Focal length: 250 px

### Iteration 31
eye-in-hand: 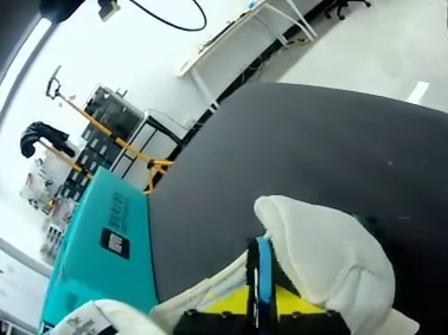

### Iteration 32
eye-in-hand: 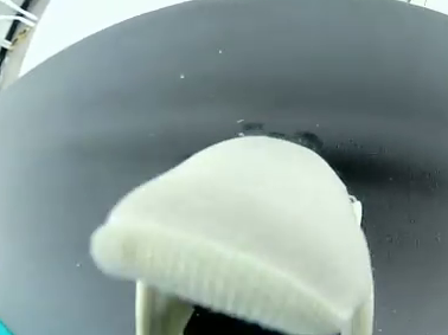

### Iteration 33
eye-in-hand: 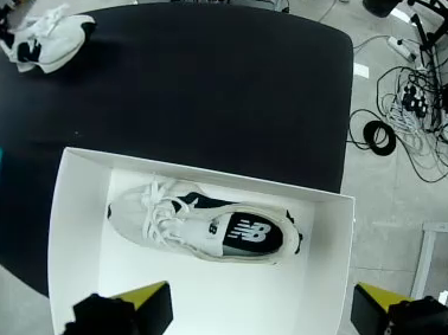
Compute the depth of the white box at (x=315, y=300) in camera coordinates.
approximately 1.0 feet
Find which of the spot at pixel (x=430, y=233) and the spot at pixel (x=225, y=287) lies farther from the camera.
the spot at pixel (x=430, y=233)
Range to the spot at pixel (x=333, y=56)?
approximately 1.4 feet
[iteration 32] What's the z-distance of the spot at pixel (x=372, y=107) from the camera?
approximately 0.4 feet
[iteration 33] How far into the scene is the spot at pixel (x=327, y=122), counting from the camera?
approximately 1.3 feet
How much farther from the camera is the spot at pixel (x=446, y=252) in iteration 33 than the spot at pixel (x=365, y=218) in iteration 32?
2.7 feet
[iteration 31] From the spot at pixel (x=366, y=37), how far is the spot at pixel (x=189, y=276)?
approximately 8.0 feet
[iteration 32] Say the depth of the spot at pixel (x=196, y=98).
approximately 0.5 feet
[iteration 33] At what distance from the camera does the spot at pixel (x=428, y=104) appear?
approximately 3.7 feet
